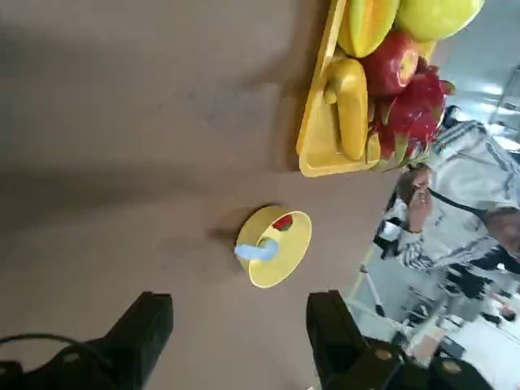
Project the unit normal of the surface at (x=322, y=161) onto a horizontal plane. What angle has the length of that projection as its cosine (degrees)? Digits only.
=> 19
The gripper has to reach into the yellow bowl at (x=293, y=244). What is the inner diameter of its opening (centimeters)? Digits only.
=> 11
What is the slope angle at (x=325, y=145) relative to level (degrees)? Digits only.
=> 1
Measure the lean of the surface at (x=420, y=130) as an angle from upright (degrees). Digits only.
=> 54
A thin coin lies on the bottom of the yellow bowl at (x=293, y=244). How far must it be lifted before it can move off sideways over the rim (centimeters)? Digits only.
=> 4
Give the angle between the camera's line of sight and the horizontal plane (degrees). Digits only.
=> 41
